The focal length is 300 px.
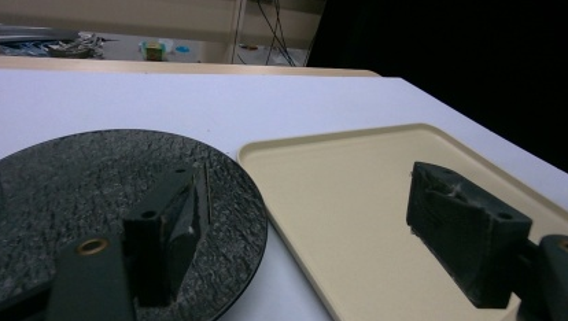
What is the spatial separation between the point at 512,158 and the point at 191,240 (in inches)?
24.15

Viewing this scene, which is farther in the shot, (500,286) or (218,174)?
(218,174)

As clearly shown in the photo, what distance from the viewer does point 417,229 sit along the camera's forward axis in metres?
0.094

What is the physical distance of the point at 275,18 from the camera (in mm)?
1486

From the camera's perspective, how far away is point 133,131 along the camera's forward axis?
294mm

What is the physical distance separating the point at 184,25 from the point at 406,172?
120.1 centimetres

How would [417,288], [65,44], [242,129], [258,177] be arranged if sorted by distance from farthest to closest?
[65,44] → [242,129] → [258,177] → [417,288]

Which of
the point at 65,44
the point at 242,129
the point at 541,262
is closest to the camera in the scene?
the point at 541,262

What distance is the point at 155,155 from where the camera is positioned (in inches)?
11.20

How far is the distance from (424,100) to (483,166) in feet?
0.836

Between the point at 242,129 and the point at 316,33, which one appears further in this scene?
the point at 316,33

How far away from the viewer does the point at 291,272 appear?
232mm

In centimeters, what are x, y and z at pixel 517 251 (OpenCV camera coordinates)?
(5.4, 2.1, 6.8)

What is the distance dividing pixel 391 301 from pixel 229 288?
0.130 metres

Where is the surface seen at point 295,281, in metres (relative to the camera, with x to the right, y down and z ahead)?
(0.009, 0.093, 0.227)

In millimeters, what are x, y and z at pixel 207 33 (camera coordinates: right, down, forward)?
(-349, -581, 1359)

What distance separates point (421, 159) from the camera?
1.415 feet

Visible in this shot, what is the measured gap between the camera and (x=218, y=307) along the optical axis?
7.06 inches

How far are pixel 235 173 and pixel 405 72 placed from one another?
1.217m

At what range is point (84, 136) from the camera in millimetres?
272

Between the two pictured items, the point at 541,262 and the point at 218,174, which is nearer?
the point at 541,262

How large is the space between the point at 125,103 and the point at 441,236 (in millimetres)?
381

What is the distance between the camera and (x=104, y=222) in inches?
8.77
